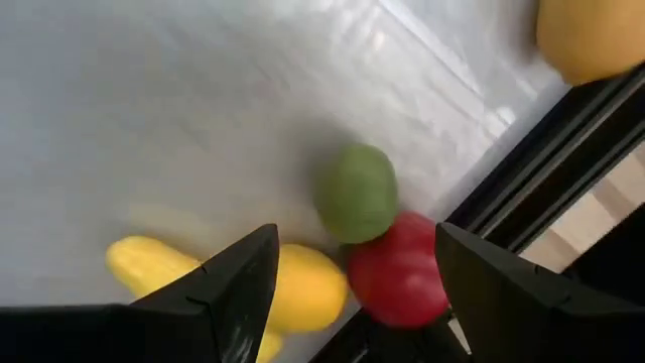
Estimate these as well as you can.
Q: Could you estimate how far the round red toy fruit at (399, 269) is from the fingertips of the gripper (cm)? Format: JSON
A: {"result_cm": 7.9}
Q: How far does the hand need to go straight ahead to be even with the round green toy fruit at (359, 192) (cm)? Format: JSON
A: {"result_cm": 5.8}
